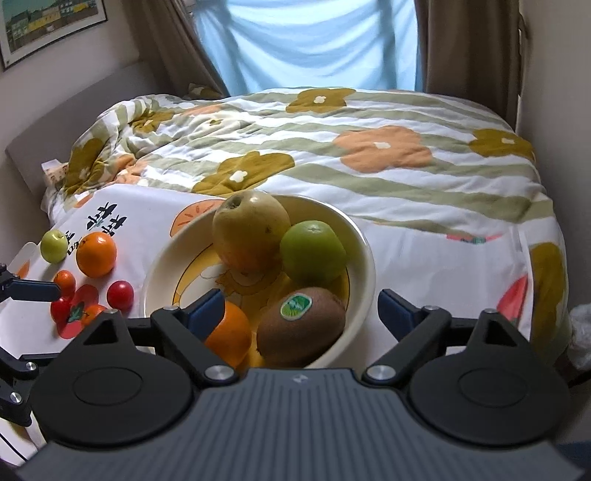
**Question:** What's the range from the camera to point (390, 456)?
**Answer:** Approx. 3.3 centimeters

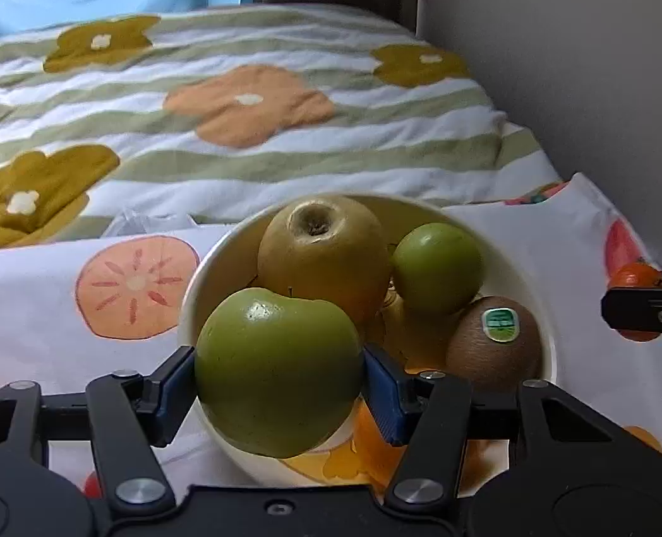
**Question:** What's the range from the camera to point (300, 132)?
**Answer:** Approx. 73.8 centimeters

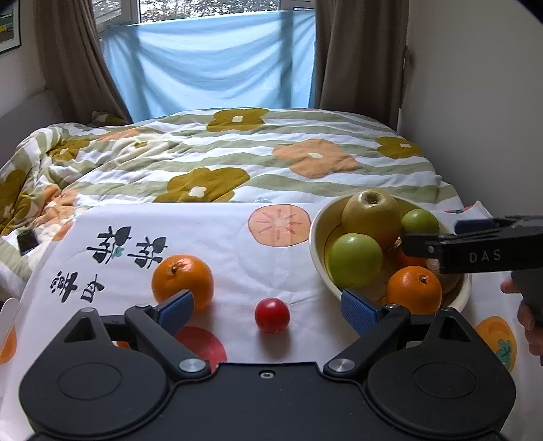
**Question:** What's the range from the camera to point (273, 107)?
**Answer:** Approx. 145.2 centimeters

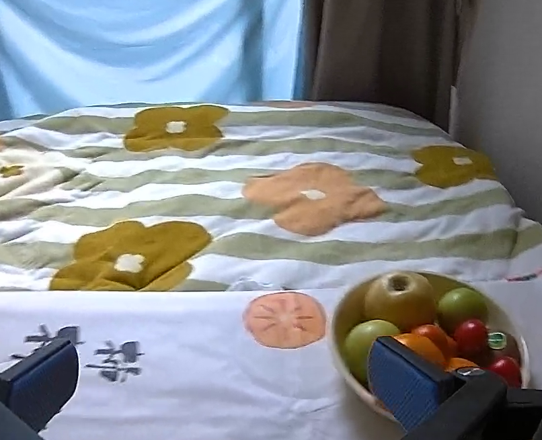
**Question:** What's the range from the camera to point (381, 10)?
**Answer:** Approx. 149.4 centimeters

